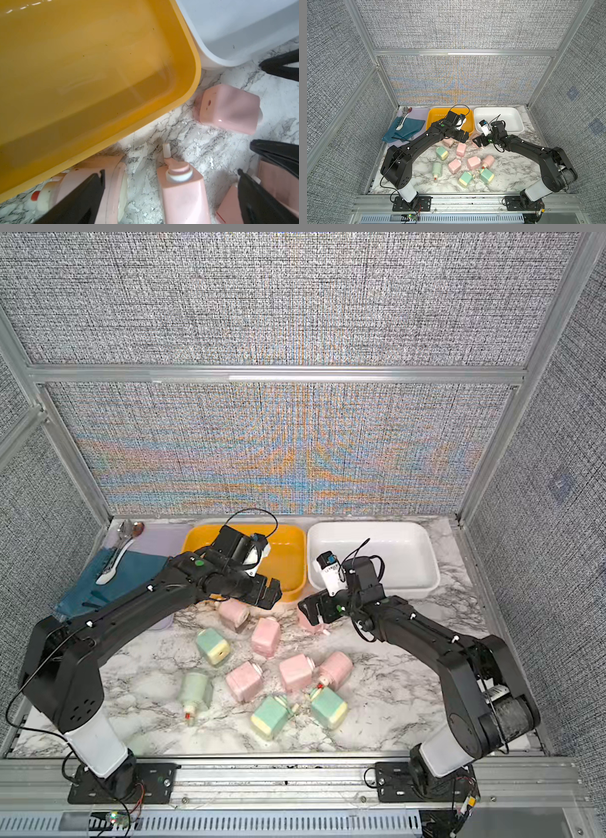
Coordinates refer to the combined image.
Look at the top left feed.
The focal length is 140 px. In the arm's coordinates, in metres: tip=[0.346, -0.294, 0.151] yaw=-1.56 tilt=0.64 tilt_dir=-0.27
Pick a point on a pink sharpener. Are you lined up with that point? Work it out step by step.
Pink sharpener: pixel (183, 194)
Spot straight below the gripper: (149, 145)
Gap right in the picture ≈ 0.032 m
Gap up in the picture ≈ -0.037 m
Picture right, in the arm's axes = (cos(yaw), sin(yaw)) = (cos(-1.56), sin(-1.56)) = (0.011, -1.000)
Picture up, in the arm's axes = (-sin(yaw), cos(yaw)) = (1.000, 0.011)
Move = gap right × picture right + gap up × picture up = 0.032 × (0.011, -1.000) + (-0.037) × (1.000, 0.011) = (-0.037, -0.032) m
Target = tip + move = (0.346, -0.294) + (-0.037, -0.032) = (0.309, -0.326) m
Distance to move = √((-0.037)² + (-0.032)²) = 0.049 m
Lined up (within 0.02 m)? 0.049 ≥ 0.02, so no
